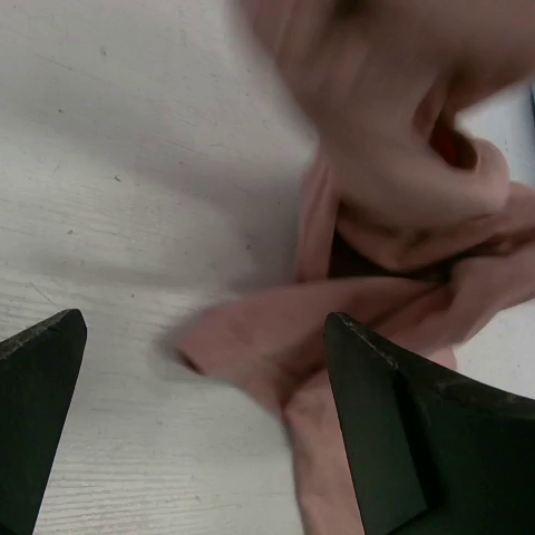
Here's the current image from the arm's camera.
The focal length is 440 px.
(1) Distance between end-effector fingertips and the shirt seen at (304, 318)? No need to be exact.
Solution: 5 in
